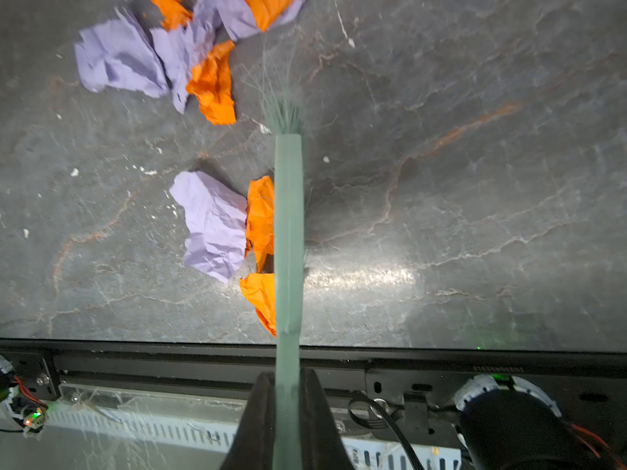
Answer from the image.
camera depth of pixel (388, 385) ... 24cm.
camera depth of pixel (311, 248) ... 23cm.
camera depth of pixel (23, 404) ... 34cm.
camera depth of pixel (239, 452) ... 6cm.
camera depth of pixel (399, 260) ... 22cm.
